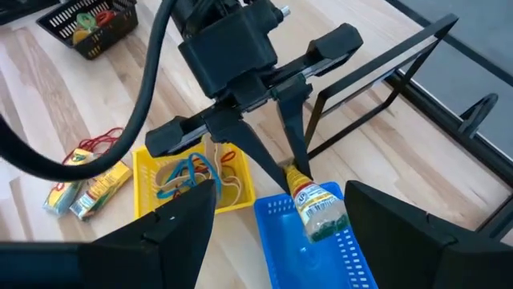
Q1. Does the yellow tray at column 147, row 164 need moving right or left to be centred horizontally in the frame?
A1. Right

Q2. Which way, up or down in the image, would the blue tray at column 325, row 265 have to slide to end up at the yellow tray at column 147, row 164?
A2. Up

Q3. Which is it in the photo: is the yellow tray at column 147, row 164 to the left or to the right of the blue tray at column 325, row 265?
A3. Left

